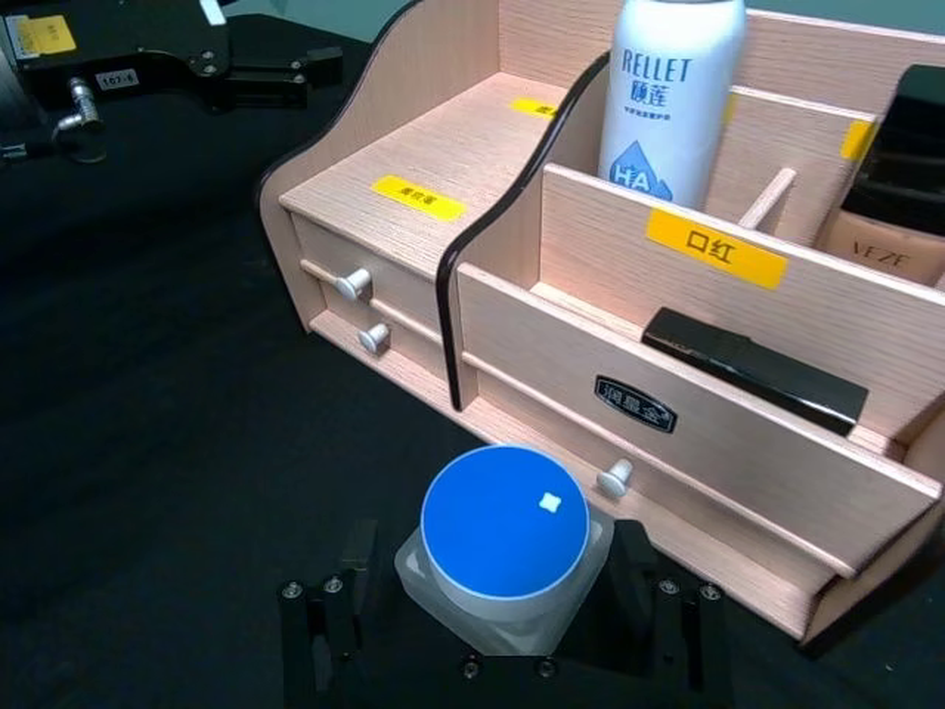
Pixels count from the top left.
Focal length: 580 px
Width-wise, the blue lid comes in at 2.1 in.
